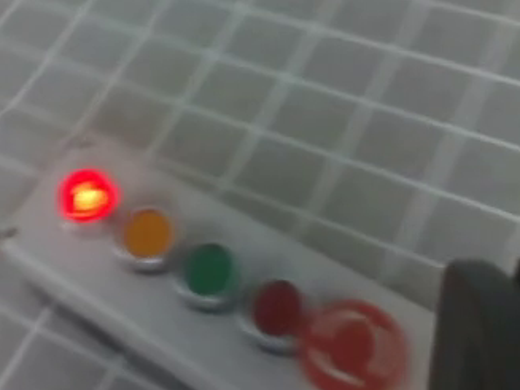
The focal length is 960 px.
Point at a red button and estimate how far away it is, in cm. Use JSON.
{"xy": [352, 351], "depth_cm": 36.5}
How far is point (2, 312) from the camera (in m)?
0.504
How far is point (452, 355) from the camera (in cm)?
11.1
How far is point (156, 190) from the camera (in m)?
0.440
